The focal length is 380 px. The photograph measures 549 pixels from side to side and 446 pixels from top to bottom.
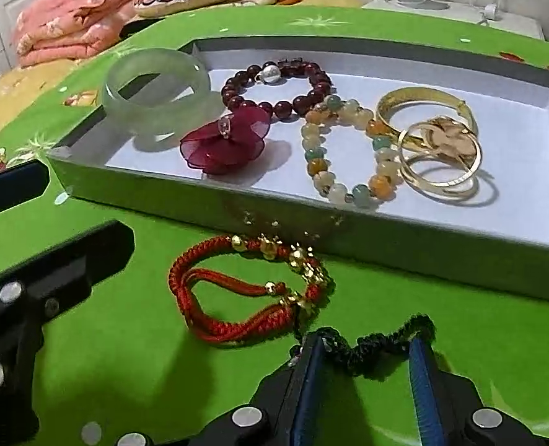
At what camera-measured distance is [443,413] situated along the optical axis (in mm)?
73

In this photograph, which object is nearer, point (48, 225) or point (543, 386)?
point (543, 386)

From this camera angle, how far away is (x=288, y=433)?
7.3cm

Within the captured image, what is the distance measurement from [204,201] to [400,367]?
0.103 m

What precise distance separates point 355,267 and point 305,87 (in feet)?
0.535

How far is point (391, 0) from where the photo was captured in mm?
997

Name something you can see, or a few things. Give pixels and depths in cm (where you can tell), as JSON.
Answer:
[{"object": "pendant", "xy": [382, 345], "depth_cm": 12.1}, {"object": "pastel bead bracelet", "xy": [351, 153]}, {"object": "green jade bangle", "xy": [156, 95]}, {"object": "red cord bracelet", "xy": [246, 296]}]

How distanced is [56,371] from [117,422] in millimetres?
44

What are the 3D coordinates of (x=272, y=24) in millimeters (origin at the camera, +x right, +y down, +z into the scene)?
(-13, -232, 409)

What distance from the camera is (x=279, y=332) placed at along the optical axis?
5.40 inches

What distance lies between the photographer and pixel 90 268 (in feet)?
0.381

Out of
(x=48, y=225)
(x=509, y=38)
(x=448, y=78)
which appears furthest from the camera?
(x=509, y=38)

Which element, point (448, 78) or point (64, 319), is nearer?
point (64, 319)

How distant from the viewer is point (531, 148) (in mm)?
184

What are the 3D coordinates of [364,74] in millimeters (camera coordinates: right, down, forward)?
(61, -111, 263)

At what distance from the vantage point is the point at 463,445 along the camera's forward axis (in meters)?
0.063

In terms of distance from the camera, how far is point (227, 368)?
131 mm

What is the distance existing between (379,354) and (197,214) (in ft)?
0.329
